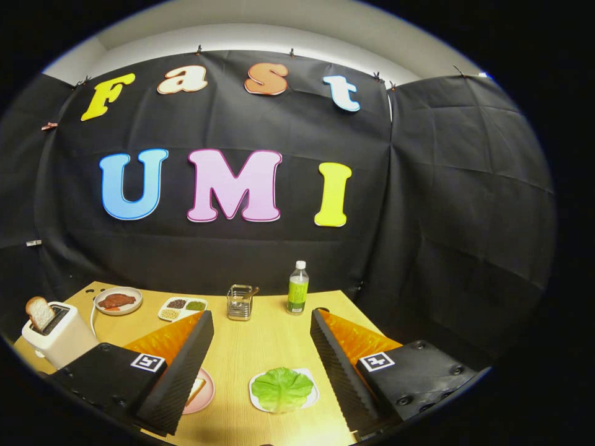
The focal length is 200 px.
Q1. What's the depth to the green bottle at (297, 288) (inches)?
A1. Close to 24.2 inches.

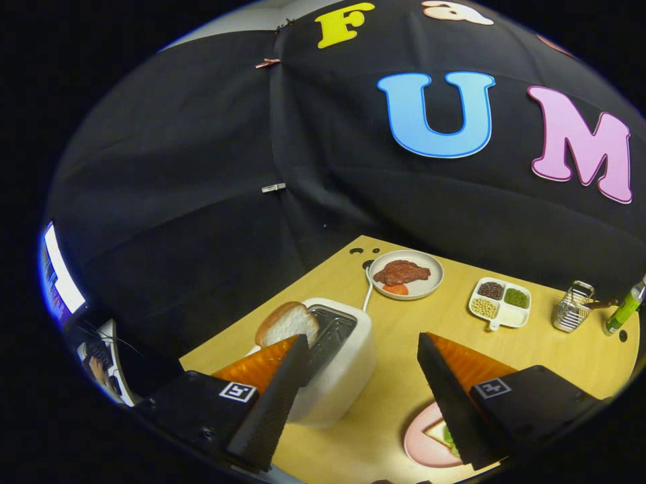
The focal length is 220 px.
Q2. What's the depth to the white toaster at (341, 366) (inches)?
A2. Close to 8.7 inches.

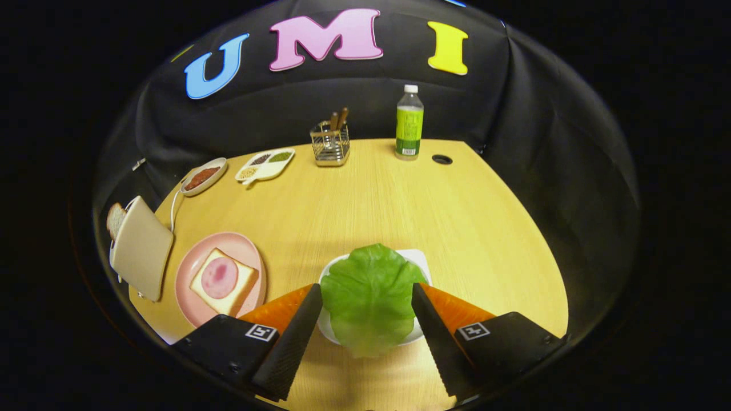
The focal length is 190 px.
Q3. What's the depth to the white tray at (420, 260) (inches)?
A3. Close to 9.1 inches.

